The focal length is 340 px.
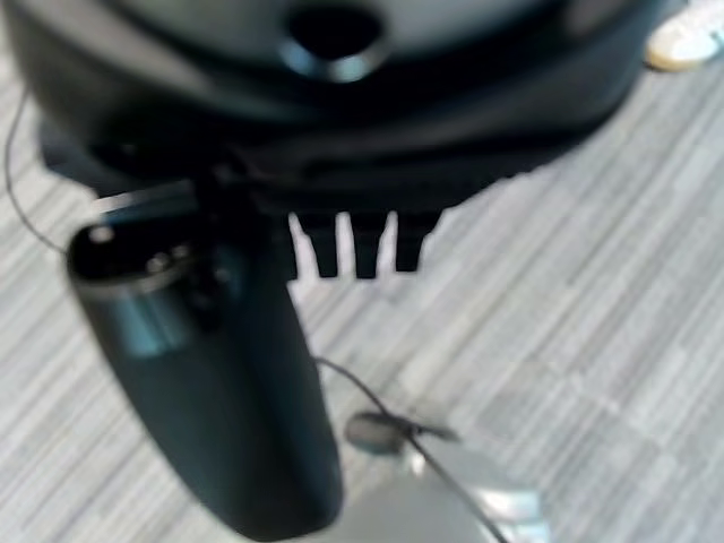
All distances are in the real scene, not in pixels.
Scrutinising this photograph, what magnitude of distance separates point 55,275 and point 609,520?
3.729 ft

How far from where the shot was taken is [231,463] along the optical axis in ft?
0.243

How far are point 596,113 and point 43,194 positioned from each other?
100.9 centimetres

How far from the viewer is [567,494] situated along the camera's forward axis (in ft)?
1.941

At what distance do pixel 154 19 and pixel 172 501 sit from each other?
0.725 metres

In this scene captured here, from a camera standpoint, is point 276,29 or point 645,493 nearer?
point 276,29

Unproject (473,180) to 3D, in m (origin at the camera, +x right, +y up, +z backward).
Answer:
(0.023, 0.022, -0.071)

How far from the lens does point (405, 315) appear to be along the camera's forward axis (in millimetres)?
663

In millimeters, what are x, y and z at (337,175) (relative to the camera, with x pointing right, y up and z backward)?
(-5, 21, -67)

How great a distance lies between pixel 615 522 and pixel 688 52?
96.7 centimetres

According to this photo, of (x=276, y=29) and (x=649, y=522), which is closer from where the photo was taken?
(x=276, y=29)

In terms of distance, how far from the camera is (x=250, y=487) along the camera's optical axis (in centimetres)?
7.7

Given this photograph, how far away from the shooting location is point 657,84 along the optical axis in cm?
73.0

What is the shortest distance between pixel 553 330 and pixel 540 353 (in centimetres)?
5.1

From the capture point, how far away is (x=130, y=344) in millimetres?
61

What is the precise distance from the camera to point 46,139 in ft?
0.189

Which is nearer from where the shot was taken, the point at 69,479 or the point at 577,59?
the point at 577,59

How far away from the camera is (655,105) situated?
721mm

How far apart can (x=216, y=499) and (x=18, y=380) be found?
88.4 centimetres

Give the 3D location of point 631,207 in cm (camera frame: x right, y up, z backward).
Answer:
(54.2, 15.1, -68.4)

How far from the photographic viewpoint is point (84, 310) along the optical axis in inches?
2.44
